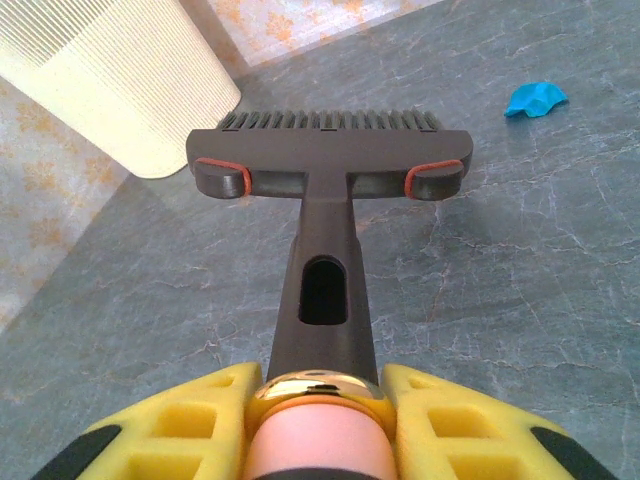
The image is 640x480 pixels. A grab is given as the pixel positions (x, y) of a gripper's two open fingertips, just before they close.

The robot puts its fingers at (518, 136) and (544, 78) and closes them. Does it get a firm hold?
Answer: Yes

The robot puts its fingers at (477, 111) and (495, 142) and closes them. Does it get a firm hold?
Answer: No

